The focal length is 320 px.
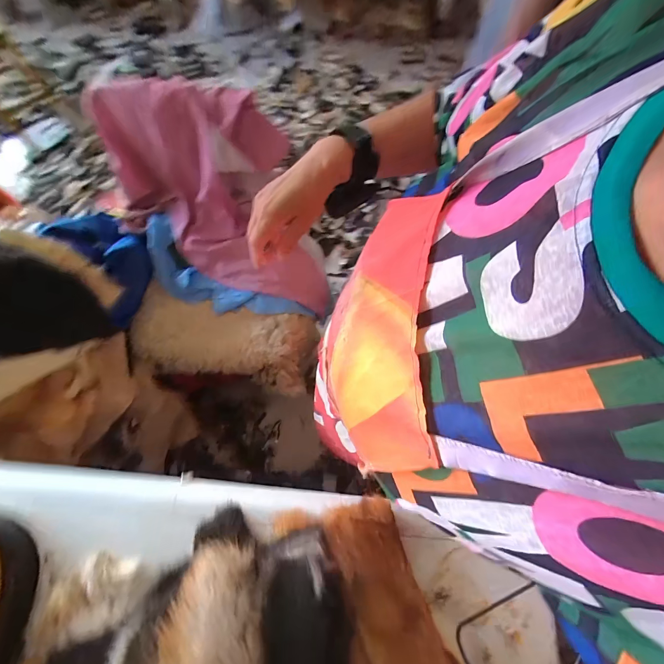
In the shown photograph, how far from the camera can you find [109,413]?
0.846m

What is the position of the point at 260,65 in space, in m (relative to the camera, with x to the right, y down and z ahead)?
(-0.475, -1.757, 2.135)

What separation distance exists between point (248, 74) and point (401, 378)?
264.8 centimetres

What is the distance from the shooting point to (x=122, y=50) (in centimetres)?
182.6

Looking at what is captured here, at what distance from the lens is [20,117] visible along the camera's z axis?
1581mm

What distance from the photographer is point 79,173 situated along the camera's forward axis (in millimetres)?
1566

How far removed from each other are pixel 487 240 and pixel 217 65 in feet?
7.615

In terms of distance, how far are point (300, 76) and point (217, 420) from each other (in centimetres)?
222.9

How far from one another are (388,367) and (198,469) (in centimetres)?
114.5

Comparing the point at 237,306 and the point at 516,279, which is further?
the point at 237,306

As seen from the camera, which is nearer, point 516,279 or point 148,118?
point 516,279

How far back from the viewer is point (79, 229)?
32.24 inches

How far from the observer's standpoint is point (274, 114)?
192.5cm

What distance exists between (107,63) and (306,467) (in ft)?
8.281

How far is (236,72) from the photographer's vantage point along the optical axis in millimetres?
1988

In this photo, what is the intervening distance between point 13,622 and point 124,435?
0.412 m

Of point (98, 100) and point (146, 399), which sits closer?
point (98, 100)

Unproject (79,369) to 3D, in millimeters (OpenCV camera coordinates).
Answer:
(-573, 85, 735)

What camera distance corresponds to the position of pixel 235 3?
70.52 inches

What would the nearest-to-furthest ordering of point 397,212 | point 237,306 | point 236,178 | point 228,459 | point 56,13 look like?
1. point 397,212
2. point 236,178
3. point 237,306
4. point 228,459
5. point 56,13

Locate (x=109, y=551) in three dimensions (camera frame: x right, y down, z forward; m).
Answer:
(-0.342, 0.338, 0.499)

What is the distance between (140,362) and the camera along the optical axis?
92.1 cm

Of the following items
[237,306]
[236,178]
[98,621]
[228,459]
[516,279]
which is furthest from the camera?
[228,459]
